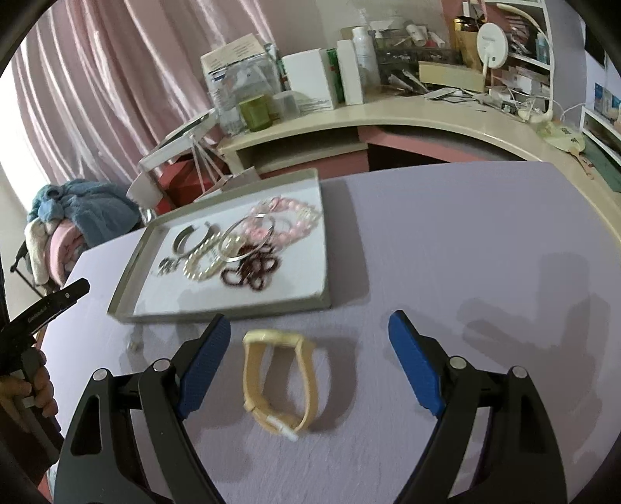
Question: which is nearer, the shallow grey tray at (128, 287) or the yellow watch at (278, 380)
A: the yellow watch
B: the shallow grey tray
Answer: A

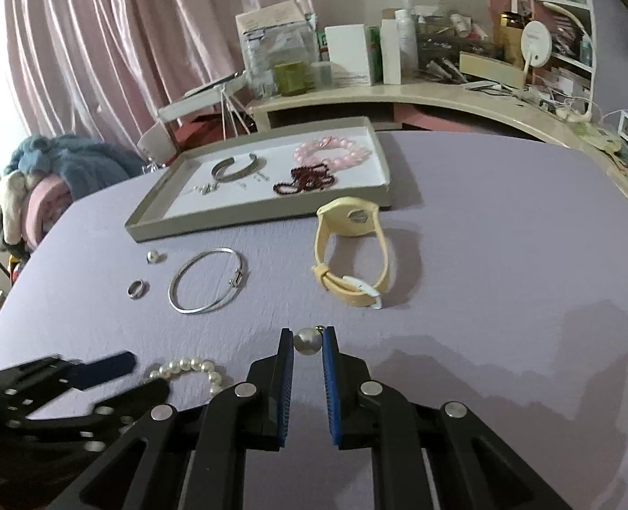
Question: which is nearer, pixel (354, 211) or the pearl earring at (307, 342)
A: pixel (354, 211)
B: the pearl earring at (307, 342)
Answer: B

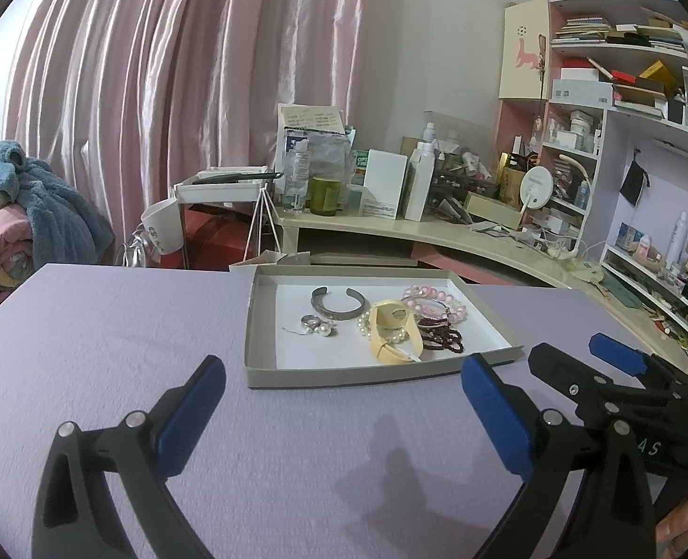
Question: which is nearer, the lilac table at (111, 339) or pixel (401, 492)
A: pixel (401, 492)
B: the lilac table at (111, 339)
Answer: A

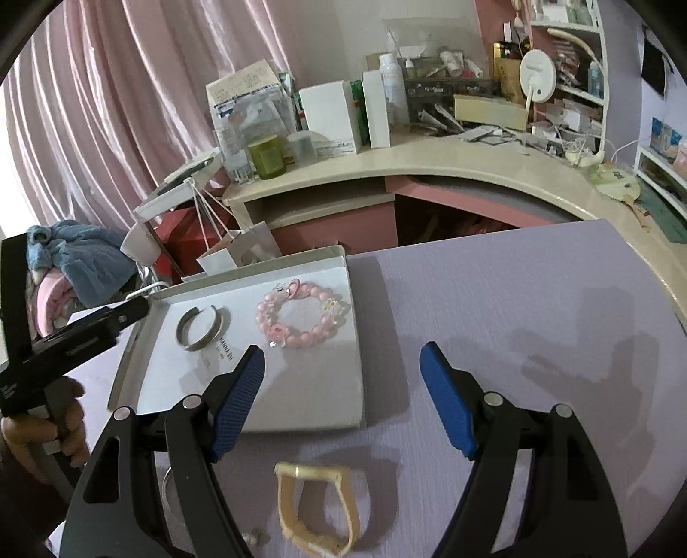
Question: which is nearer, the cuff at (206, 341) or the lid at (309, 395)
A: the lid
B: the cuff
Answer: A

